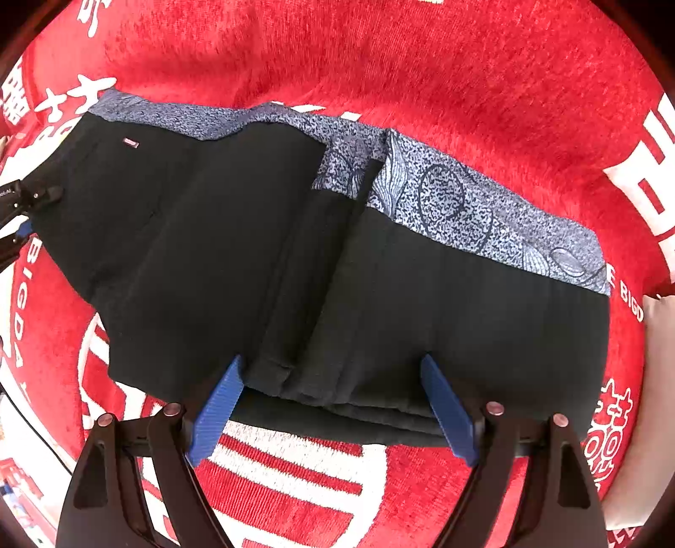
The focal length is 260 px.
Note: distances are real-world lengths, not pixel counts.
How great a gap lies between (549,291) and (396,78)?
20.0cm

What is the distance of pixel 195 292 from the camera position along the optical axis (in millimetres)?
123

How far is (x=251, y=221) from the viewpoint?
13.5cm

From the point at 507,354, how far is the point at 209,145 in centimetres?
24.2

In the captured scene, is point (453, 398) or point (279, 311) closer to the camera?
point (453, 398)

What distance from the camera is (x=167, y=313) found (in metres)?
0.117

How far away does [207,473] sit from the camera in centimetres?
11.3

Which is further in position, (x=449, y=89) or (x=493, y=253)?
(x=449, y=89)

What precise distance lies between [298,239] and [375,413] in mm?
88

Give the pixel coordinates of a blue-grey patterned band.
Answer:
[464,202]

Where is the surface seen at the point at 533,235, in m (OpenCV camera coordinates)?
(0.121, -0.031, 0.119)

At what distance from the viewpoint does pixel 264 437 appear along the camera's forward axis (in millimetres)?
121

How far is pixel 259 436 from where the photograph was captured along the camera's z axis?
121mm

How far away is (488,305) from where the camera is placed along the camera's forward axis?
11.4 cm

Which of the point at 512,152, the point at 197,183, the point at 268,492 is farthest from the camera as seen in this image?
the point at 512,152

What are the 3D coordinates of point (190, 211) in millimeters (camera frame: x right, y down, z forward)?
(-87, -46, 137)

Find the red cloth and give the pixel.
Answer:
[379,55]

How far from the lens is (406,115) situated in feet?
0.615

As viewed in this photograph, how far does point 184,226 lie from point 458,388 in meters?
0.161
